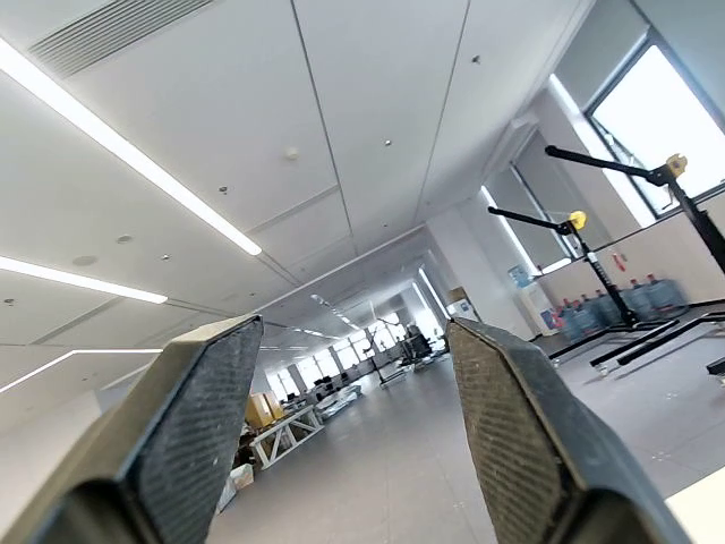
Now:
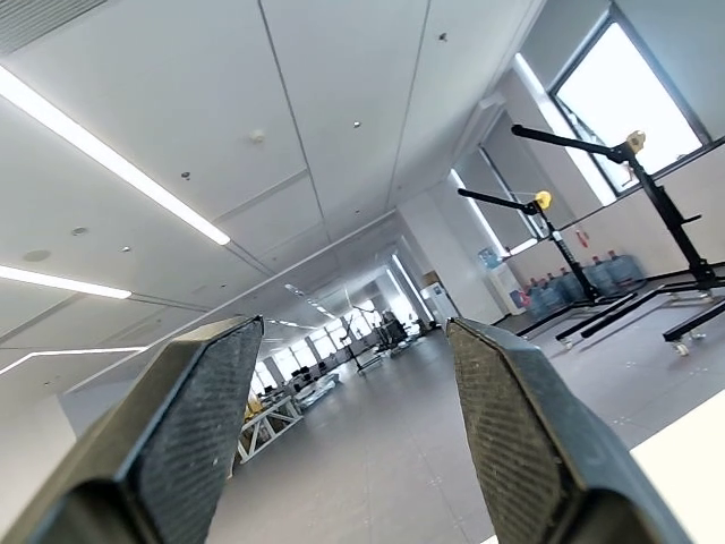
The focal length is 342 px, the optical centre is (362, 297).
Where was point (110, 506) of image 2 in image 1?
on the gripper
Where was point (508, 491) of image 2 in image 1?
on the gripper
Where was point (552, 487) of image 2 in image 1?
on the gripper
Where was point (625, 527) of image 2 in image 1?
on the gripper
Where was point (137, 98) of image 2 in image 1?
[184, 118]
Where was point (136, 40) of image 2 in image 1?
[186, 66]
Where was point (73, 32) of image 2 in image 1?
[128, 57]
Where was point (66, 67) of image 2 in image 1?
[120, 90]
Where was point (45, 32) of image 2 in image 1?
[103, 57]
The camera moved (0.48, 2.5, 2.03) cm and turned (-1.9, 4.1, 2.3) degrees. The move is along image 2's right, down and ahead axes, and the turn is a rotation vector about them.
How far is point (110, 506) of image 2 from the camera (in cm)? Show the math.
Match in image 1: it moves with the camera, so can't triangulate
Estimated depth ≈ 4.8 cm
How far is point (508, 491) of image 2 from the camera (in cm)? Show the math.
Match in image 1: it moves with the camera, so can't triangulate
Estimated depth ≈ 6.8 cm
